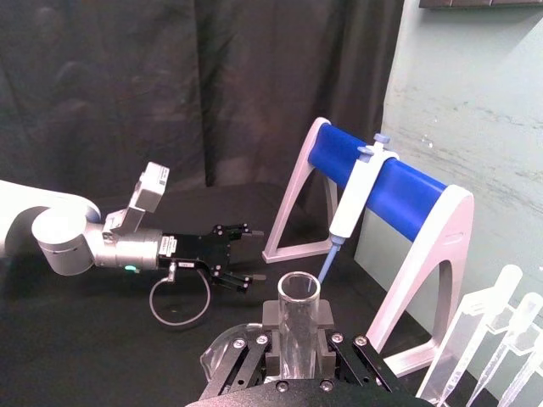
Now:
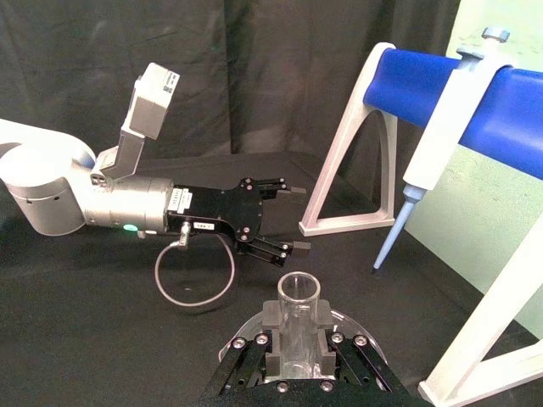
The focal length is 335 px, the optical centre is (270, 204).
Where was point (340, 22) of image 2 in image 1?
[297, 77]
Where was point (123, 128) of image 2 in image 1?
[130, 205]
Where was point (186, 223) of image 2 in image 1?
[172, 263]
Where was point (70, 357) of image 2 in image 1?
[87, 368]
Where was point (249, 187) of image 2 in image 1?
[220, 233]
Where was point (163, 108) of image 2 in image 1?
[160, 195]
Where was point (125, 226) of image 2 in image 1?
[126, 267]
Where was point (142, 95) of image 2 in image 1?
[146, 187]
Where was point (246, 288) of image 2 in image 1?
[220, 309]
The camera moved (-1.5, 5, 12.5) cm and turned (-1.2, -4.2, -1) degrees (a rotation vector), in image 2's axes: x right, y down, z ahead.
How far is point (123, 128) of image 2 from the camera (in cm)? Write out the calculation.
In image 1: (130, 205)
Lens distortion: small
Corrected for the turn = (130, 205) rotated by (1.2, 4.2, 1) degrees = (158, 196)
Disparity in y = 196 - 128 = 68 px
Pixels from centre = 196 - 204 = -8 px
Depth = (focal length * move down - pixels from centre * move ahead) / disparity = (335 * 5 - (-8) * 12.5) / 68 = (1675 - (-100)) / 68 = 1775 / 68 = 26.1 cm
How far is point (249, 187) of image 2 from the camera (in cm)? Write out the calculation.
In image 1: (220, 233)
Lens distortion: small
Corrected for the turn = (220, 233) rotated by (1.2, 4.2, 1) degrees = (245, 225)
Disparity in y = 225 - 187 = 38 px
Pixels from centre = 225 - 204 = 21 px
Depth = (focal length * move down - pixels from centre * move ahead) / disparity = (335 * 5 - 21 * 12.5) / 38 = (1675 - 262.5) / 38 = 1412.5 / 38 = 37.2 cm
